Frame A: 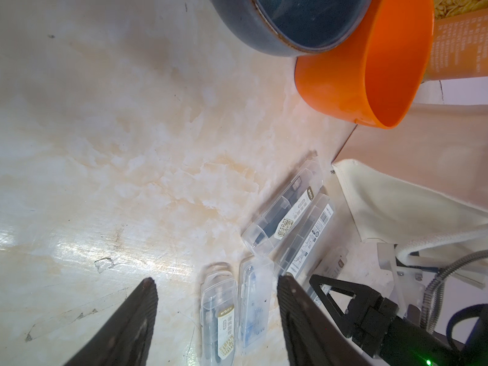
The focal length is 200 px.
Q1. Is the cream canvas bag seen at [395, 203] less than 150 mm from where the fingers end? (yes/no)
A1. No

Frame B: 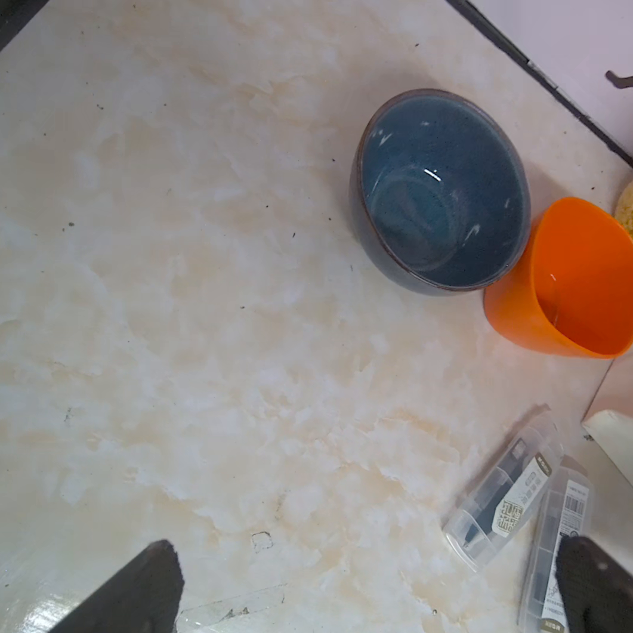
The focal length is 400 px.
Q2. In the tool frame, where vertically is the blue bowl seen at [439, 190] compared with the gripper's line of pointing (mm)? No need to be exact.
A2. 41 mm up

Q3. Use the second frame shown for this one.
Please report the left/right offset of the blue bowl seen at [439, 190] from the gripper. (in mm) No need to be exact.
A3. 63 mm right

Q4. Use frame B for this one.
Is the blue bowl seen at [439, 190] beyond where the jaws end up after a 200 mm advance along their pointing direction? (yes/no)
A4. Yes

